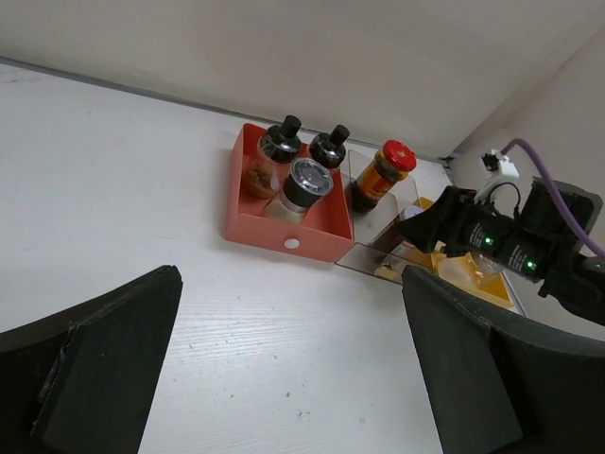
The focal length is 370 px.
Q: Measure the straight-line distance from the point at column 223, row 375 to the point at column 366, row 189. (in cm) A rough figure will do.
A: 39
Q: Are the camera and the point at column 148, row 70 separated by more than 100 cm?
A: nope
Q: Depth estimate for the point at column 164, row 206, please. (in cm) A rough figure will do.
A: 51
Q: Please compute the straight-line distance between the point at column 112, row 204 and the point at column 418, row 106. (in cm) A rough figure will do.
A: 65
